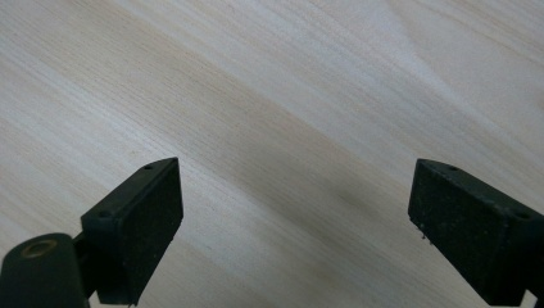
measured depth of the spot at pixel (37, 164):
14.5cm
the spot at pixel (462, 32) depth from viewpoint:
12.3cm
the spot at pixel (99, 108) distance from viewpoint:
14.0cm
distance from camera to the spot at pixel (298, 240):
13.4cm
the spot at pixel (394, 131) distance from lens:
12.8cm
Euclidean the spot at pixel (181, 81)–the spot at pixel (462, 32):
13.1cm
